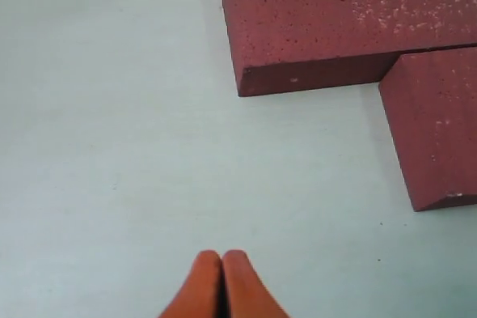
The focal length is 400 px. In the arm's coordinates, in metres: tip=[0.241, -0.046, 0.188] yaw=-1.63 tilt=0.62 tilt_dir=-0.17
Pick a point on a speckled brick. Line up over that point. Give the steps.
Speckled brick: at (429, 89)
Where the gripper would land: (199, 281)
Error right in the image ~ 0.176 m
Error up in the image ~ 0.146 m
Image right, in the arm's axes = (cos(yaw), sin(yaw)) = (cos(-1.63), sin(-1.63)) = (-0.059, -0.998)
Image up, in the arm's axes = (-sin(yaw), cos(yaw)) = (0.998, -0.059)
Move = error right * image right + error up * image up = 0.176 * (-0.059, -0.998) + 0.146 * (0.998, -0.059) = (0.135, -0.184) m
New position = tip + move = (0.241, -0.046) + (0.135, -0.184) = (0.376, -0.230) m
Length of the move = sqrt(0.135**2 + (-0.184)**2) = 0.228 m
Already lined up (within 0.02 m)? 0.228 >= 0.02, so no
